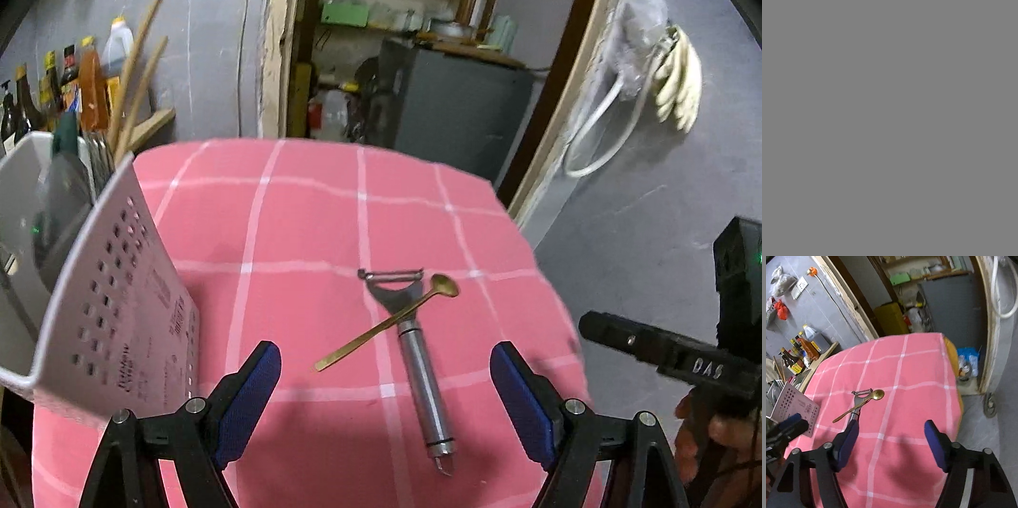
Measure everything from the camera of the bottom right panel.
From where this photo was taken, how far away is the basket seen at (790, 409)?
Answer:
21.3 cm.
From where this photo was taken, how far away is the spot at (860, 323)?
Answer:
59.7 cm.
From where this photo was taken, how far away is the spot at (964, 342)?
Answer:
86.3 cm.
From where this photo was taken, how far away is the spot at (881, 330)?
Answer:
73.9 cm.
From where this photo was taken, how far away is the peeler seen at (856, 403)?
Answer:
25.0 cm.
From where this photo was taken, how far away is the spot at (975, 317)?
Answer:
66.2 cm.
